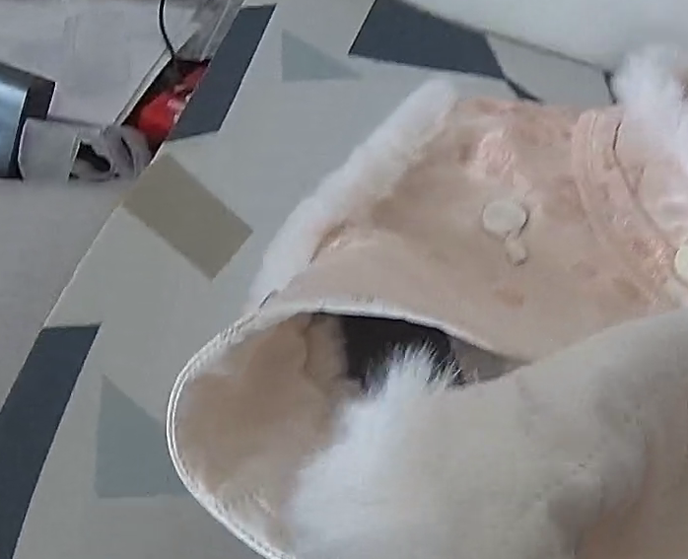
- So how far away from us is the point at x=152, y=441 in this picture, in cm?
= 26.6
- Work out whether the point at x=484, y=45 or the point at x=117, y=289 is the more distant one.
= point at x=484, y=45
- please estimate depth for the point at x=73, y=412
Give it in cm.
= 26.7
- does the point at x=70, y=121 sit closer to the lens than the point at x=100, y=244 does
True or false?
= False
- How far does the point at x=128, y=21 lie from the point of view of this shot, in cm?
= 48.0
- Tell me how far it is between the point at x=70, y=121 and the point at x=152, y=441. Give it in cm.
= 21.9
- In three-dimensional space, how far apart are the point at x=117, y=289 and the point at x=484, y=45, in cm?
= 32.9
